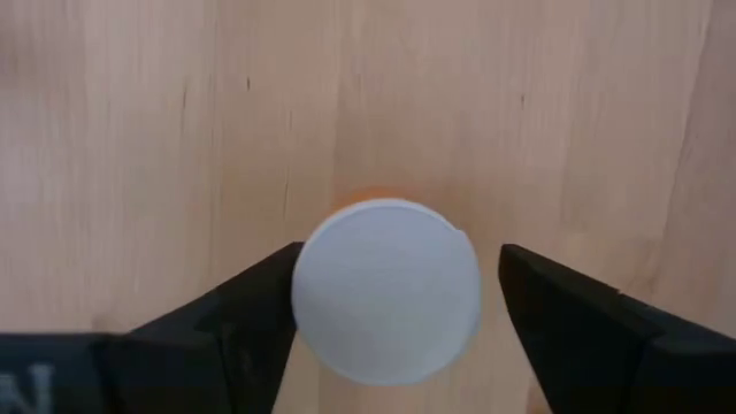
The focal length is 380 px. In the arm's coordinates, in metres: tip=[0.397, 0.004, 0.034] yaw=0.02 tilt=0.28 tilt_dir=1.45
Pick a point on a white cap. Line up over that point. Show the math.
White cap: at (386, 289)
Where the gripper would land: (406, 271)
Error right in the image ≈ -0.007 m
Error up in the image ≈ 0.001 m
Image right, in the arm's axes = (cos(yaw), sin(yaw)) = (cos(0.02), sin(0.02)) = (1.000, 0.020)
Image up, in the arm's axes = (-sin(yaw), cos(yaw)) = (-0.020, 1.000)
Move = error right · image right + error up · image up = -0.007 · (1.000, 0.020) + 0.001 · (-0.020, 1.000) = (-0.007, 0.001) m
New position = tip + move = (0.397, 0.004) + (-0.007, 0.001) = (0.390, 0.005) m
Length of the move = √((-0.007)² + 0.001²) = 0.007 m
Already lined up (within 0.02 m)? 0.007 < 0.02, so yes
